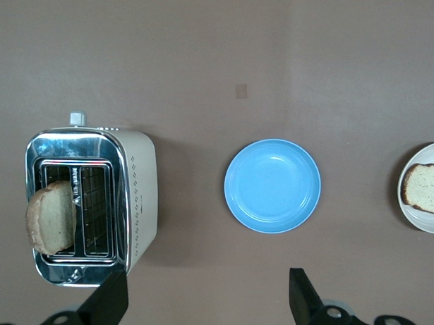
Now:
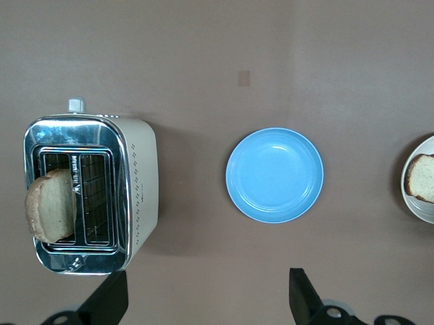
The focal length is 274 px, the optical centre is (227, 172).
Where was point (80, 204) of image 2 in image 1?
[80, 216]
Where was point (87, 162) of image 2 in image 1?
[87, 174]
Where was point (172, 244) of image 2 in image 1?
[171, 255]
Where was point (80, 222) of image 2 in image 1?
[79, 233]
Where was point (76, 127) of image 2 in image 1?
[77, 140]
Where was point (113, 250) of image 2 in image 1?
[112, 261]
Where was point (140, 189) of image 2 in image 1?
[139, 201]
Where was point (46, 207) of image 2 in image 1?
[46, 219]
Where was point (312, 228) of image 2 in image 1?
[311, 238]
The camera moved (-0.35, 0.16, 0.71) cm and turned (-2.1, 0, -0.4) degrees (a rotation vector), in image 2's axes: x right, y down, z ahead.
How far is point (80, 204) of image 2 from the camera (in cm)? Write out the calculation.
In image 1: (80, 216)
Lens distortion: small
Without the rotation = (80, 216) rotated by (2.1, 0, 0.4) degrees = (80, 205)
Shift in y = 205 - 204 = 1 px, too small to triangulate
Depth by eye ≈ 40.5 cm
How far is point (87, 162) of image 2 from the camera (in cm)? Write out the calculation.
In image 1: (87, 174)
Lens distortion: small
Without the rotation = (87, 174) rotated by (2.1, 0, 0.4) degrees = (87, 163)
Shift in y = 163 - 162 = 1 px, too small to triangulate
Depth by eye ≈ 41.3 cm
